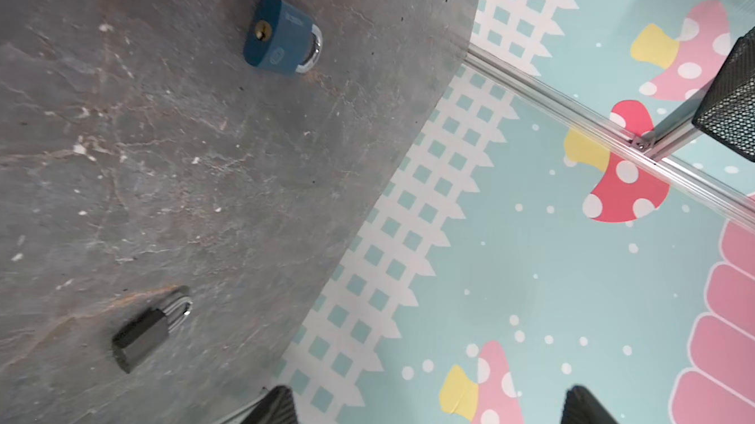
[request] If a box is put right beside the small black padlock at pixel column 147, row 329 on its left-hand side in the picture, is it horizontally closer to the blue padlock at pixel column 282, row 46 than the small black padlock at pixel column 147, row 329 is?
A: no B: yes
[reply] A: no
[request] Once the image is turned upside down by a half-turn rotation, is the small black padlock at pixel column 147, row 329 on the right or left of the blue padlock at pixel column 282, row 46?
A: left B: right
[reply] B: right
